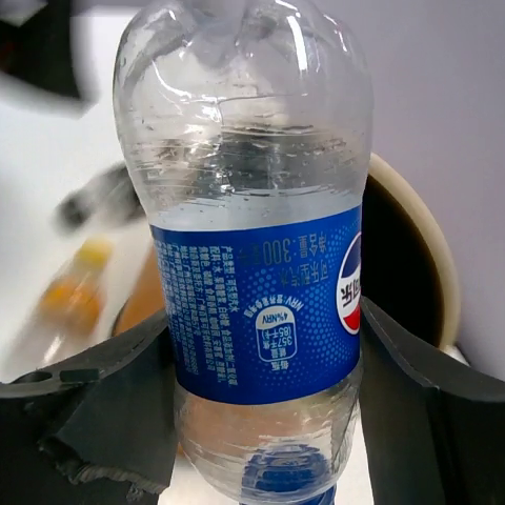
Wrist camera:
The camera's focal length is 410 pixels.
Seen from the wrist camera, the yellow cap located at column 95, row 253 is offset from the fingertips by 21 cm to the left.
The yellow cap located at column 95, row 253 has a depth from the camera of 46 cm.
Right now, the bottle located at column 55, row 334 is 35 cm from the gripper tips.
